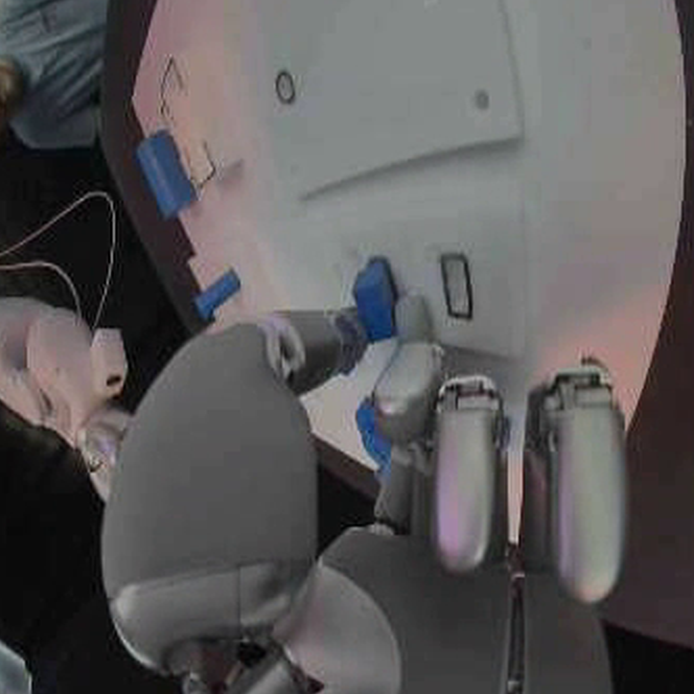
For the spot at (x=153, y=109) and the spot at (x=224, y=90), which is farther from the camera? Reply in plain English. The spot at (x=153, y=109) is more distant.
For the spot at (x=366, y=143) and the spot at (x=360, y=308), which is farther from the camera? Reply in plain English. The spot at (x=360, y=308) is more distant.
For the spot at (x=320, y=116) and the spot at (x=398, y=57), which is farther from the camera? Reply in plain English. The spot at (x=320, y=116) is more distant.
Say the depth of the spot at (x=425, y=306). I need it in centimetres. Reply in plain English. It's roughly 11.9 centimeters from the lens.
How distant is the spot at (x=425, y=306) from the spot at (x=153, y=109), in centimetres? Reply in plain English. They're about 28.3 centimeters apart.
